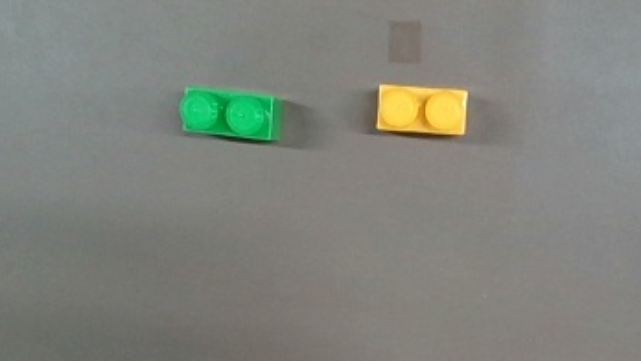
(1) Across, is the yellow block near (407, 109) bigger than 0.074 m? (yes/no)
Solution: No
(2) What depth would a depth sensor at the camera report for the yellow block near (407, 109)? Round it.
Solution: 0.49 m
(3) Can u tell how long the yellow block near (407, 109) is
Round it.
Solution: 0.06 m
